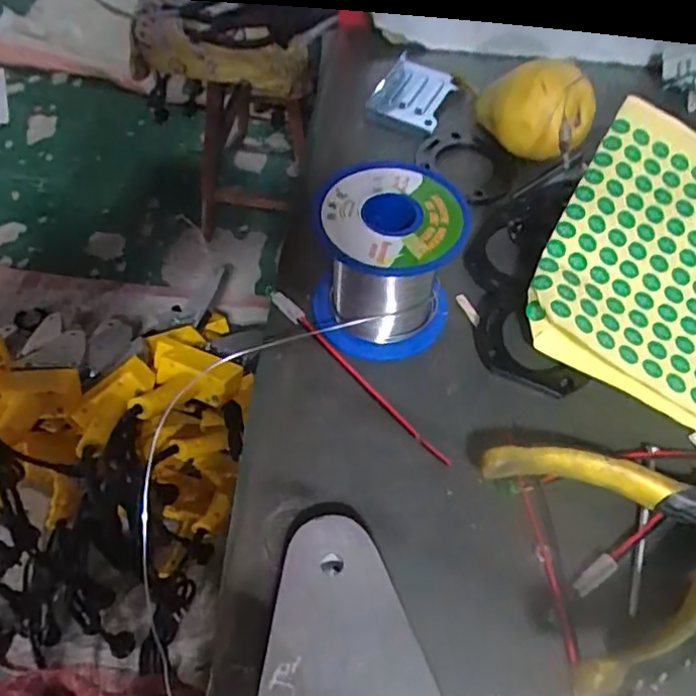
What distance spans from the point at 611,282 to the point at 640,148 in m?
0.084

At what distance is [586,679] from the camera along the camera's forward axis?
0.189 m

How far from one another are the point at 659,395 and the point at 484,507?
9.6cm

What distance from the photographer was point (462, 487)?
262mm

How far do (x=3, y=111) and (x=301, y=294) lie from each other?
177.8 centimetres

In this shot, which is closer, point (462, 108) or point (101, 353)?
point (462, 108)

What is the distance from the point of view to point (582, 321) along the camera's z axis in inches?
10.93

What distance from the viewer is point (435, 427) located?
0.275 m

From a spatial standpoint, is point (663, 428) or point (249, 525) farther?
point (663, 428)

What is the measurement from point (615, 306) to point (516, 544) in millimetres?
123

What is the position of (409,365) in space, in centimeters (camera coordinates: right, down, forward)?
(2.9, 0.8, 29.2)

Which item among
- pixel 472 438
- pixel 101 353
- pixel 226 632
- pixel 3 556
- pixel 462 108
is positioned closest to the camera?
pixel 226 632

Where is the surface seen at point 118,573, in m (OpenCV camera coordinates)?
(-0.343, 0.337, 0.921)

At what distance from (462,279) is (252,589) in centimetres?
18.5

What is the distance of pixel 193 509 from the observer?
3.173ft

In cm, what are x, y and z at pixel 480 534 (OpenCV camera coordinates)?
(5.4, 7.5, 25.0)

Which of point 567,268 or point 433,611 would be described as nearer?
point 433,611

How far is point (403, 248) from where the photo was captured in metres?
0.253

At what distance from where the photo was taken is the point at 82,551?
0.898 m

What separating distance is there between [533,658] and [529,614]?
1.5cm

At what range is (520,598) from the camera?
0.776 feet

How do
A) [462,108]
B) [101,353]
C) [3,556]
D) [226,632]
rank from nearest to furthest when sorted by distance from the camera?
[226,632] → [462,108] → [3,556] → [101,353]

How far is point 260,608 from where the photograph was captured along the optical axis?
0.228m
